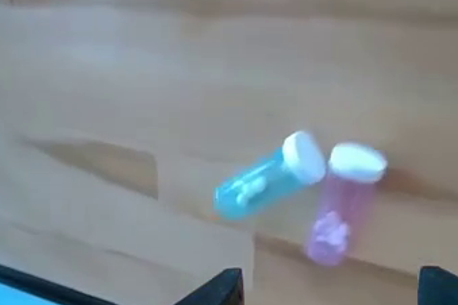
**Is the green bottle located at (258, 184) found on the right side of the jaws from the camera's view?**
no

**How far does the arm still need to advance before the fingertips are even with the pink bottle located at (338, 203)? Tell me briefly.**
Still 13.0 cm.

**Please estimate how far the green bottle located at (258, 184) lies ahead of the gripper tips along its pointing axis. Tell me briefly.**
Estimated 13.7 cm.

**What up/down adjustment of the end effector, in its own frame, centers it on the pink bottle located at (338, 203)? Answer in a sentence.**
Move 2.5 cm down.

